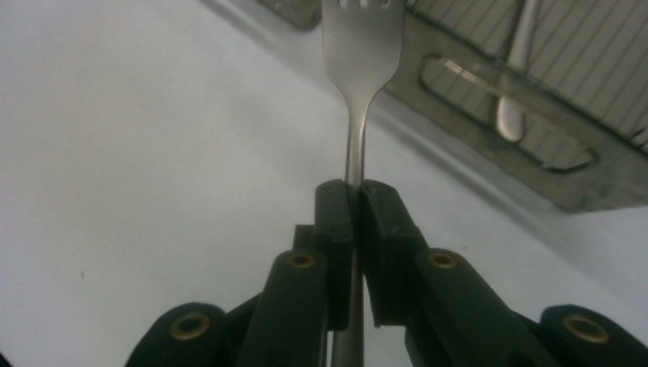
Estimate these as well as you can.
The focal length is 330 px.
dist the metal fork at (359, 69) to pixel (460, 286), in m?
Close to 0.084 metres.
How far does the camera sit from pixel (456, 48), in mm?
The camera is 131 millimetres from pixel (456, 48).
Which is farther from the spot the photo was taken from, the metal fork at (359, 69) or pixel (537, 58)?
The more distant is pixel (537, 58).
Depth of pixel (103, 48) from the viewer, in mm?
Estimated at 223 millimetres.
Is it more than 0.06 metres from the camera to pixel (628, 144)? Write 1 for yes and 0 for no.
1
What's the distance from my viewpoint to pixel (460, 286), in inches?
About 2.4 inches.
